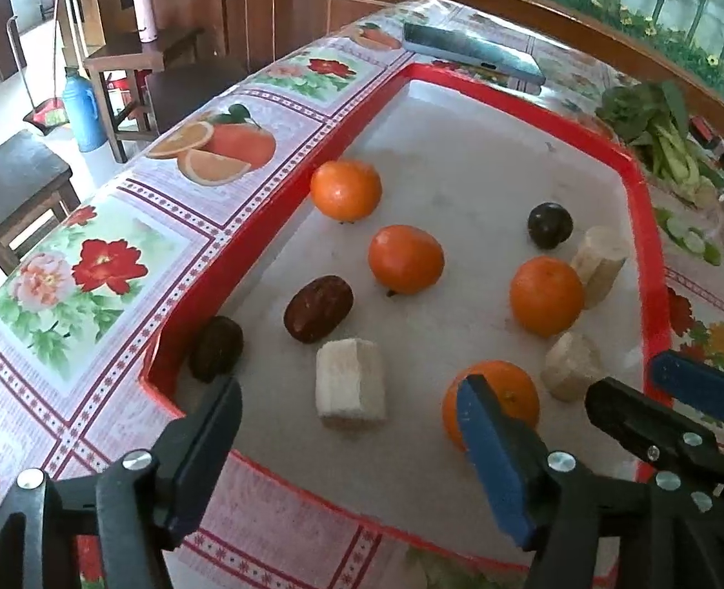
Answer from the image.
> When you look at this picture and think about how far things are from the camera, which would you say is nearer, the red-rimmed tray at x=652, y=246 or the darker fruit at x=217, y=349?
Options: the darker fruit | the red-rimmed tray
the darker fruit
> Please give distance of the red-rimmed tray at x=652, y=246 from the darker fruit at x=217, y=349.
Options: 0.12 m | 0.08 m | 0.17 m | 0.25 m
0.25 m
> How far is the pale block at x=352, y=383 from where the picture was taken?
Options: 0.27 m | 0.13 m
0.13 m
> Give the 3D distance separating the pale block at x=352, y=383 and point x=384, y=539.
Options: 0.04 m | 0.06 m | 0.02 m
0.06 m
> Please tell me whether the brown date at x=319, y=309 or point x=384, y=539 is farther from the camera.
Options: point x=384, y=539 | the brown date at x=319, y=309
the brown date at x=319, y=309
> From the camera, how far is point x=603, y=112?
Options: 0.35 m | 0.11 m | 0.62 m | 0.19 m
0.35 m
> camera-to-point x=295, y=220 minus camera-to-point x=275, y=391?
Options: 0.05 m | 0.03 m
0.05 m
